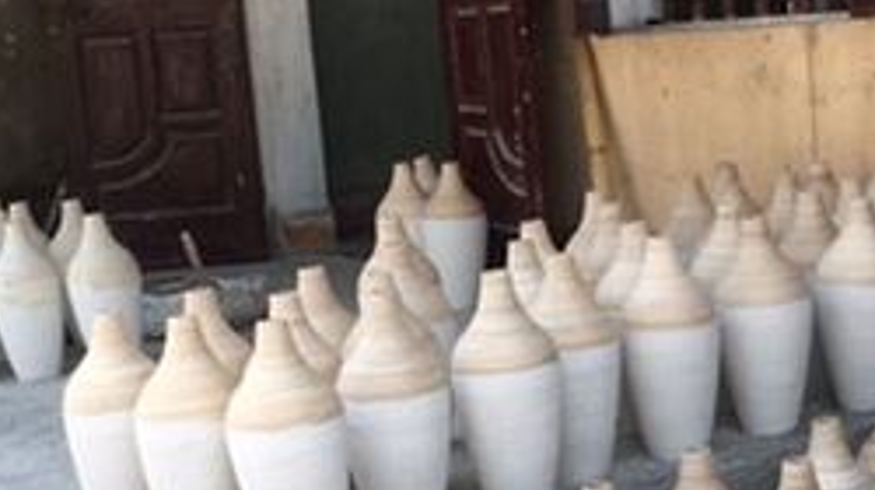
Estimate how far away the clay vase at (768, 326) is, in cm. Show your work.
Edges: (749, 216), (784, 435)
True span ≈ 38.5 cm
Span in the image = sqrt((784 - 749)^2 + (435 - 216)^2) = 222 px
Focal length ≈ 1920 px
Distance from the camera = focal length * true span / span in the image = 1920 * 38.5 / 222 = 333.0 cm
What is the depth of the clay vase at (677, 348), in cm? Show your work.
Edges: (661, 234), (674, 463)
True span ≈ 38.4 cm
Span in the image = sqrt((674 - 661)^2 + (463 - 234)^2) = 229 px
Distance from the camera = focal length * true span / span in the image = 1920 * 38.4 / 229 = 322.0 cm
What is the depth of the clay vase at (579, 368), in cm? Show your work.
Edges: (556, 250), (603, 479)
True span ≈ 38.2 cm
Span in the image = sqrt((603 - 556)^2 + (479 - 250)^2) = 234 px
Distance from the camera = focal length * true span / span in the image = 1920 * 38.2 / 234 = 313.4 cm
